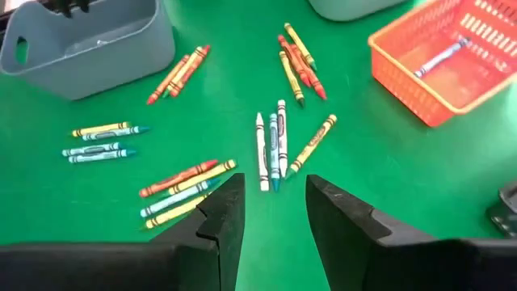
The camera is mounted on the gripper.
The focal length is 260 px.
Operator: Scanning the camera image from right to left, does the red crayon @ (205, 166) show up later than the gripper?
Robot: Yes.
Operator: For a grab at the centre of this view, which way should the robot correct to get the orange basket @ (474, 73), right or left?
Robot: Right.
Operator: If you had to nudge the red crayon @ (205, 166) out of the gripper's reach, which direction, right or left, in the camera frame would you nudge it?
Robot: Left.
